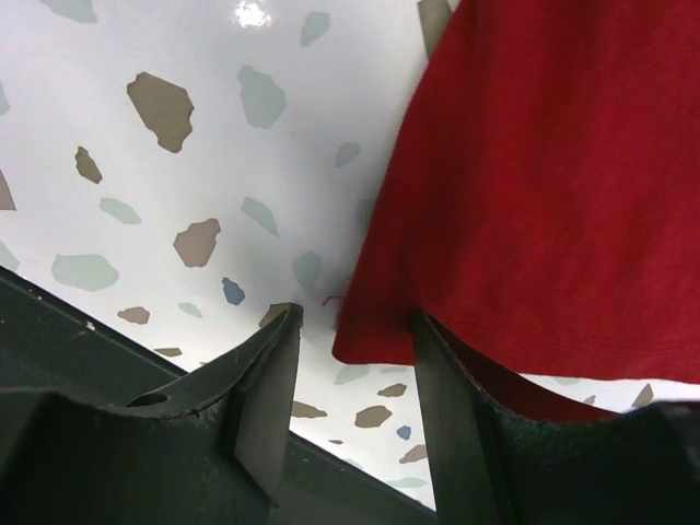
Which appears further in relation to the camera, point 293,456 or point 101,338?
point 293,456

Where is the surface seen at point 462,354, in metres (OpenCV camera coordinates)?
(0.024, 0.020, 0.101)

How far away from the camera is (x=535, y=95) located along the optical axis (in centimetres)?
10.7

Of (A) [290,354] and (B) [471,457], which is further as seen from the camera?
(A) [290,354]

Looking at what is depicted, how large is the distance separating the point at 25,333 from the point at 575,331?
199 mm

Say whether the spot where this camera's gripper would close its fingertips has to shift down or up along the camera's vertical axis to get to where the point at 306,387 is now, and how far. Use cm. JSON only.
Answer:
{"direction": "down", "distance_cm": 3.1}

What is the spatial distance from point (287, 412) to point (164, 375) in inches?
2.78

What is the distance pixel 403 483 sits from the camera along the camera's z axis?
232 millimetres

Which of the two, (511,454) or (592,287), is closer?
(511,454)

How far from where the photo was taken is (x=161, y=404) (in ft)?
0.230

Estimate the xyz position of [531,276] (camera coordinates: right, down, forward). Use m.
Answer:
(0.057, 0.002, 0.143)

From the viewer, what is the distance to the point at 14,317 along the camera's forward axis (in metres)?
0.146

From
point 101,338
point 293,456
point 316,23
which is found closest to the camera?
point 316,23

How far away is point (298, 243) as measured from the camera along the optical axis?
0.134 meters

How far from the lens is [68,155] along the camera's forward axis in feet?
0.375

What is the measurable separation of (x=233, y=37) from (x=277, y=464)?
10.4 centimetres

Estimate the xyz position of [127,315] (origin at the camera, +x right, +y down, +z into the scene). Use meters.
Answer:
(-0.081, 0.016, 0.150)

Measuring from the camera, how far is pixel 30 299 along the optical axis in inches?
5.59

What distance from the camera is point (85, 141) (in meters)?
0.112

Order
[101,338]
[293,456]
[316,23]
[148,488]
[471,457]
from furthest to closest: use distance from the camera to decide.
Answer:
[293,456] → [101,338] → [316,23] → [471,457] → [148,488]

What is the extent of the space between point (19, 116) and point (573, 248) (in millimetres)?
161

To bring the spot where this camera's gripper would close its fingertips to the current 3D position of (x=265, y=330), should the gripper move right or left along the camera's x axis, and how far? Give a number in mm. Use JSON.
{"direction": "left", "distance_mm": 25}

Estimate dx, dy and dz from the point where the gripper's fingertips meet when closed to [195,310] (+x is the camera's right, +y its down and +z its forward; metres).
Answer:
(-0.056, -0.004, 0.000)

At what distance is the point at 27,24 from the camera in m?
0.095

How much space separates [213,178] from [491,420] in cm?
9.5

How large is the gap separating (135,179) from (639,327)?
178 millimetres

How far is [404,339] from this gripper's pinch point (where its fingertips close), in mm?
22
